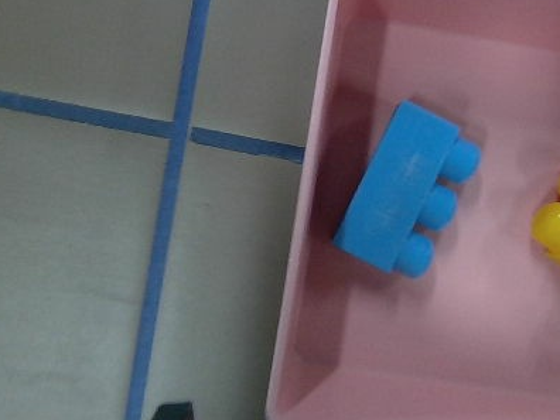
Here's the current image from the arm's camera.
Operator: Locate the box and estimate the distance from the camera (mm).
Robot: (317, 243), 419 millimetres
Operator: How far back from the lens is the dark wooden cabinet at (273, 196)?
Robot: I'd need a view that shows the dark wooden cabinet, and this one doesn't.
